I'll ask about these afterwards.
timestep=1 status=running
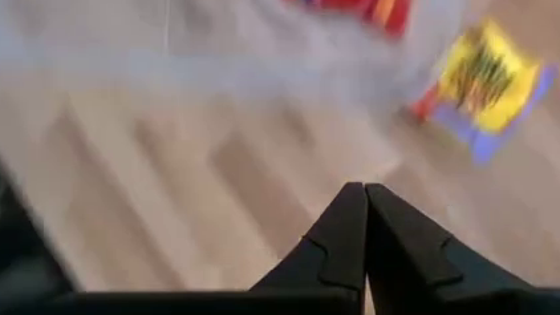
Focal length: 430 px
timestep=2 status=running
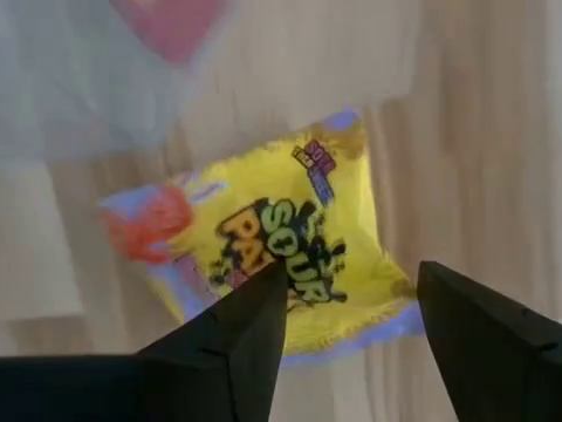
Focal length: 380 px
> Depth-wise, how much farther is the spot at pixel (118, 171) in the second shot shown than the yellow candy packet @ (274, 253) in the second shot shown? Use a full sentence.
Along the depth axis, the spot at pixel (118, 171) in the second shot shown lies beyond the yellow candy packet @ (274, 253) in the second shot shown by 0.9 inches.
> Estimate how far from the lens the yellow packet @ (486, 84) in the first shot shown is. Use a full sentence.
Relative to the camera, the yellow packet @ (486, 84) in the first shot shown sits at a depth of 11.4 inches.
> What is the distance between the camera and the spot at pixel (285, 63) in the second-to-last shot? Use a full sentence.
The picture puts the spot at pixel (285, 63) in the second-to-last shot at a depth of 13.3 inches.
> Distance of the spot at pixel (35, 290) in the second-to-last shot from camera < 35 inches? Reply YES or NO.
YES.
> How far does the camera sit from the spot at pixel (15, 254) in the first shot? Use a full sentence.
The camera depth at the spot at pixel (15, 254) in the first shot is 17.2 inches.
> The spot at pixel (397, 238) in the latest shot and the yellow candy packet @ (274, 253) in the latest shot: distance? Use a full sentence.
The distance from the spot at pixel (397, 238) in the latest shot to the yellow candy packet @ (274, 253) in the latest shot is 1.6 inches.
